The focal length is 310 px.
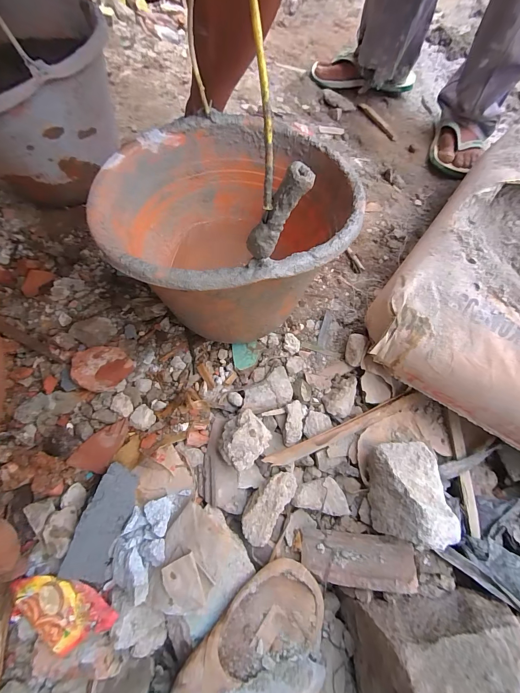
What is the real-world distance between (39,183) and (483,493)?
79.3 centimetres

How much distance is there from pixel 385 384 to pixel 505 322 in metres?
0.167

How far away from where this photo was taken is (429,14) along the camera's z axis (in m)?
0.688

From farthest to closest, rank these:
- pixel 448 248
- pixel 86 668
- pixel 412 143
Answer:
pixel 412 143 > pixel 448 248 > pixel 86 668

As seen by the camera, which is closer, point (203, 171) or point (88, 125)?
point (203, 171)

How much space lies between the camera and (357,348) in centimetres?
47.7

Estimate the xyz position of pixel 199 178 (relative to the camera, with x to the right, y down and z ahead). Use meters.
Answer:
(-0.083, -0.231, 0.431)

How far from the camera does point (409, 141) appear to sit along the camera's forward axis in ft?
2.469

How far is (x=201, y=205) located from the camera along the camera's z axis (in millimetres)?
463

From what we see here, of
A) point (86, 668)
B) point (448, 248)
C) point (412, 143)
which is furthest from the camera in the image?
point (412, 143)

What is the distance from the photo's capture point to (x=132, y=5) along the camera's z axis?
846mm

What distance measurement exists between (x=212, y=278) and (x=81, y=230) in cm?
40.9

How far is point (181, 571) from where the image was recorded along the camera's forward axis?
13.59 inches

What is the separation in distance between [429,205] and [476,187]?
167mm

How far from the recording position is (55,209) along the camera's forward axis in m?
0.556

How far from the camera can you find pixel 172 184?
42.0 centimetres

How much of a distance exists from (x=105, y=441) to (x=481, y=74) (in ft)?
3.114

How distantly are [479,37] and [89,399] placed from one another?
940 mm

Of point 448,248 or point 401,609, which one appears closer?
point 401,609

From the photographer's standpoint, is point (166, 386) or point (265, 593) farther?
point (166, 386)

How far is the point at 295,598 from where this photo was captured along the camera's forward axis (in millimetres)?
371

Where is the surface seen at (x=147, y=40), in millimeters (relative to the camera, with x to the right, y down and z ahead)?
(-282, -765, 786)

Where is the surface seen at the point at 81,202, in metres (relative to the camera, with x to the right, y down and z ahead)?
(-0.320, -0.258, 0.563)
